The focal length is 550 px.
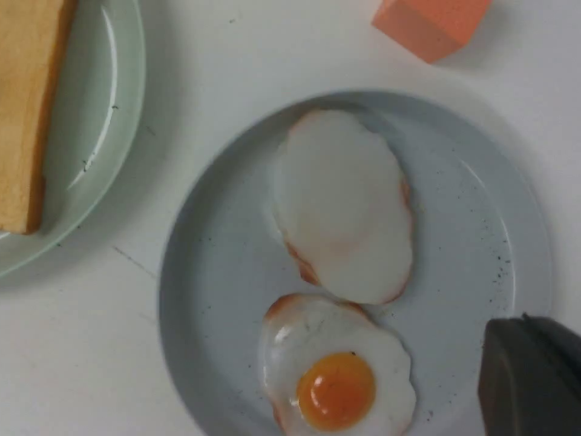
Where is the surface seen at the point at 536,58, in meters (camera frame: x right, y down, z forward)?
(0.128, -0.083, 0.285)

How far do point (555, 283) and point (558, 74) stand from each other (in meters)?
0.111

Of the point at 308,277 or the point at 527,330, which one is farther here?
the point at 308,277

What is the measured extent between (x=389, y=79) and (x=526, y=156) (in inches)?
3.40

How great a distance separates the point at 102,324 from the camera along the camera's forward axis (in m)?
0.247

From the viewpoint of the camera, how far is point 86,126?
236mm

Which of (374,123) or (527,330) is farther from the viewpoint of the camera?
(374,123)

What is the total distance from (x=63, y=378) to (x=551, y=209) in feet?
0.837

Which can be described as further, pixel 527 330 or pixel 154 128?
pixel 154 128

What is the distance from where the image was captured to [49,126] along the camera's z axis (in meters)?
0.232

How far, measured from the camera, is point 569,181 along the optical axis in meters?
0.293

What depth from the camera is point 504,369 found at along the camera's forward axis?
0.297 ft

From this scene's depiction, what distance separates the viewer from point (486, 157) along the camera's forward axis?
0.268 meters

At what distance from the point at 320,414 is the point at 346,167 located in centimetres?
11.8

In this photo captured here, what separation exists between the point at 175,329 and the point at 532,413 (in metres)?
0.189

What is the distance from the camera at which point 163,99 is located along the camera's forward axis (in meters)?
0.248

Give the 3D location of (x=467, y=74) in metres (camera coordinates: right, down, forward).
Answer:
(0.089, -0.073, 0.278)

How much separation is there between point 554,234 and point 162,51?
219 millimetres

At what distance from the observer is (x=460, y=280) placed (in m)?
0.279

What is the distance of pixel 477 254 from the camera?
0.279m

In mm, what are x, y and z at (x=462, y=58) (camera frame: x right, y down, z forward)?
(87, -80, 277)
